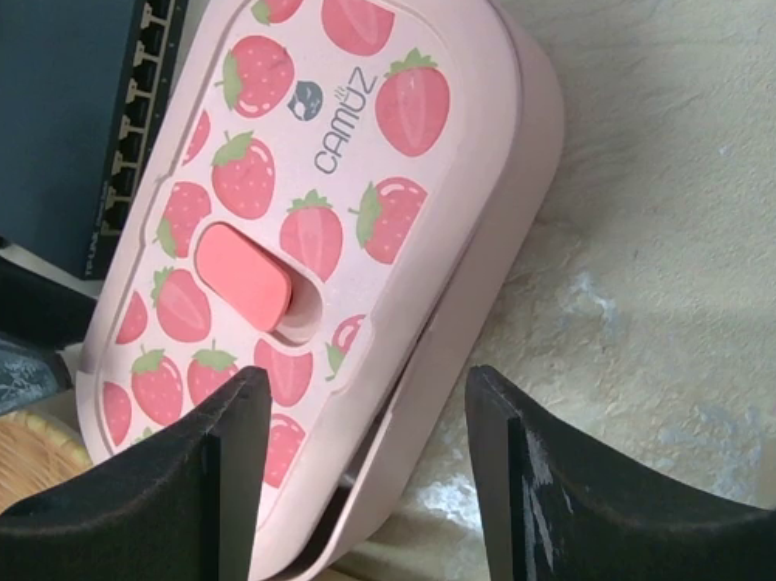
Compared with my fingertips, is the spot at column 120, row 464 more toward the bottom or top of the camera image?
The spot at column 120, row 464 is nearer the bottom of the camera image than the fingertips.
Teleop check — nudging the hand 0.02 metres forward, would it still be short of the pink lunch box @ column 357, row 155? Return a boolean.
True
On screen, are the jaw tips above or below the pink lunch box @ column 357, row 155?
The jaw tips appear below the pink lunch box @ column 357, row 155 in the picture.
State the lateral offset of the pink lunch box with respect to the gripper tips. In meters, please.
Around 0.003 metres left.
